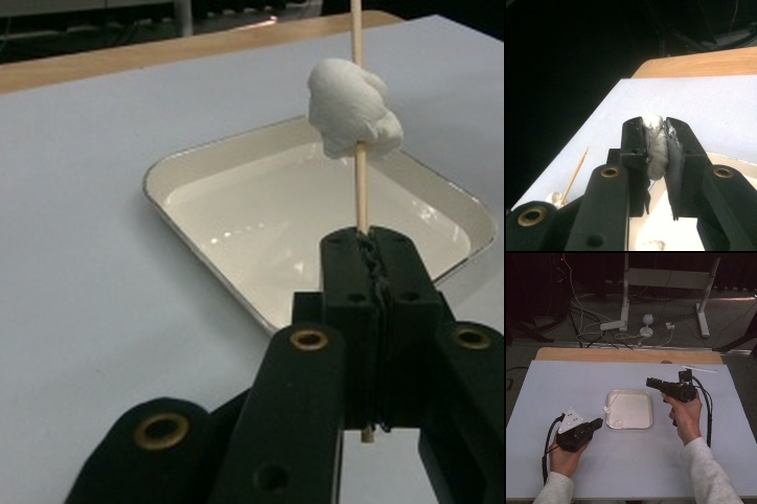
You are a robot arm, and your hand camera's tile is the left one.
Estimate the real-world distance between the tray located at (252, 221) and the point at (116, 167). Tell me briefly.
The tray located at (252, 221) and the point at (116, 167) are 9 cm apart.
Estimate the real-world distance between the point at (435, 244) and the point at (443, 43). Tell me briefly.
The point at (435, 244) and the point at (443, 43) are 35 cm apart.
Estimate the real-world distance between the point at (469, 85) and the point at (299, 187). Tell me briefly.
The point at (469, 85) and the point at (299, 187) are 25 cm apart.
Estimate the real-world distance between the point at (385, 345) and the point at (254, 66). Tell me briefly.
The point at (385, 345) and the point at (254, 66) are 37 cm apart.
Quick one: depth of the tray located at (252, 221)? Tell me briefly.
From the viewpoint of this photo, the tray located at (252, 221) is 25 cm away.
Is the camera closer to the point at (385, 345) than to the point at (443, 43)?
Yes.
